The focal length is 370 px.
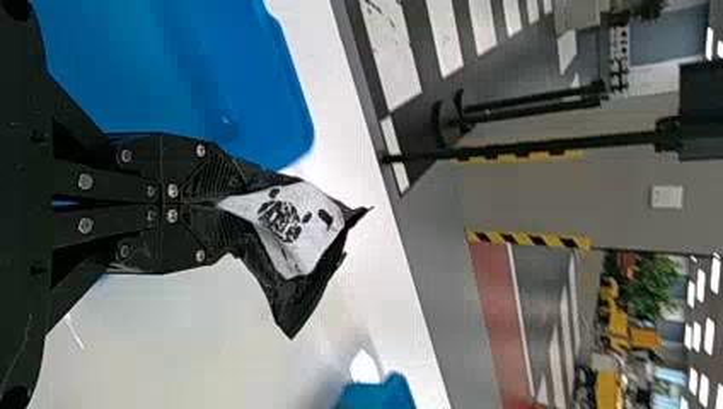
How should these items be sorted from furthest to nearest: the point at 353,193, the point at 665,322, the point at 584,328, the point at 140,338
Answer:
the point at 665,322 > the point at 584,328 > the point at 353,193 > the point at 140,338

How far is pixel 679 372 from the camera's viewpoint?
8.429 meters

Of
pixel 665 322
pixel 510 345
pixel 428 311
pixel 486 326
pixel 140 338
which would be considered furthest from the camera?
pixel 665 322

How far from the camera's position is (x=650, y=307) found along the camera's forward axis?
934.2 centimetres

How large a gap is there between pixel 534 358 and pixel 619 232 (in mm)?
3071

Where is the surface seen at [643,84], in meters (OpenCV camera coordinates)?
(7.619, -3.220, 9.876)

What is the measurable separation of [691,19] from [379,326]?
12.630 meters

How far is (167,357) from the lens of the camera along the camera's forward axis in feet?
1.044

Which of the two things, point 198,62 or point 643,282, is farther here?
point 643,282

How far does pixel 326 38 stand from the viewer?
18.55 inches

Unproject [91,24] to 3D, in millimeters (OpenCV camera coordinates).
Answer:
(-199, -132, 269)

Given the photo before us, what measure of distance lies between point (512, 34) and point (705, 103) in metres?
2.982

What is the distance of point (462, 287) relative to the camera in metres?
2.759

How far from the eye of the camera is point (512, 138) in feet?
7.727

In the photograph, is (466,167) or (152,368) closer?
(152,368)

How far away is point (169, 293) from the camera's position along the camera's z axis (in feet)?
1.050

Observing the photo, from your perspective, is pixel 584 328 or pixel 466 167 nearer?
pixel 466 167

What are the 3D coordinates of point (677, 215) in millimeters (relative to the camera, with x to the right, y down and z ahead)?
(1678, 66, 1940)

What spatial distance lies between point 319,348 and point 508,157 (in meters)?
2.128

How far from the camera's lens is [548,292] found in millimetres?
5195

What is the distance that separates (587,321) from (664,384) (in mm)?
2404

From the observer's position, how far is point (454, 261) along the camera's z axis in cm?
263.1

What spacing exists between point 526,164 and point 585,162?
1.049 feet
